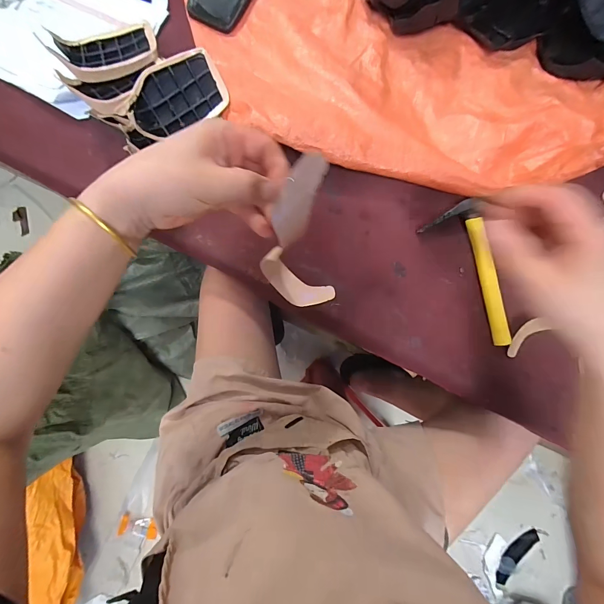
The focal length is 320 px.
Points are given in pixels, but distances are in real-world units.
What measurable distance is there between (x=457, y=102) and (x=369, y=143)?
161 mm

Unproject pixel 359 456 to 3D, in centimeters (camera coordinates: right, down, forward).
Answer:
(7.5, 20.1, 41.8)

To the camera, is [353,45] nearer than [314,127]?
No

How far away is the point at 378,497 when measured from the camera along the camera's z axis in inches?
11.80

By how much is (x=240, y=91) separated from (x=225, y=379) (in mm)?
391

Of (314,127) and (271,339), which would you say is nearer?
(314,127)

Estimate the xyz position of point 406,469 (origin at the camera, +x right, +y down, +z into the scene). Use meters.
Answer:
(0.150, 0.239, 0.460)

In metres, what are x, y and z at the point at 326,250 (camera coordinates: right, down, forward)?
(0.035, -0.072, 0.447)

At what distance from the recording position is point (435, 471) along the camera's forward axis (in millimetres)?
467

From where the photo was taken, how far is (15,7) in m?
0.464

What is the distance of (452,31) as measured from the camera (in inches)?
18.30

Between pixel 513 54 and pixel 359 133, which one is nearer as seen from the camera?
pixel 359 133

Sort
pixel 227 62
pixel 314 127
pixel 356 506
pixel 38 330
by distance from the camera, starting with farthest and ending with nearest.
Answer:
pixel 227 62
pixel 314 127
pixel 356 506
pixel 38 330

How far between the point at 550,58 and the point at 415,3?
210 millimetres

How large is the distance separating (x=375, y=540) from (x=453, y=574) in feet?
0.173

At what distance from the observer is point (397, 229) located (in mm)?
447

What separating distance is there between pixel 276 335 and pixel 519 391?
632 millimetres

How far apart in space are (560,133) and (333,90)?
1.012ft

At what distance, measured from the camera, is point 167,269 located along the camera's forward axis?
806 mm

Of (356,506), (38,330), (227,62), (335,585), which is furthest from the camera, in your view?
(227,62)

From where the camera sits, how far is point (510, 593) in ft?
3.238

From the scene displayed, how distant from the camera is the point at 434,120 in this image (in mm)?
454

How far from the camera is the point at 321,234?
0.450 meters
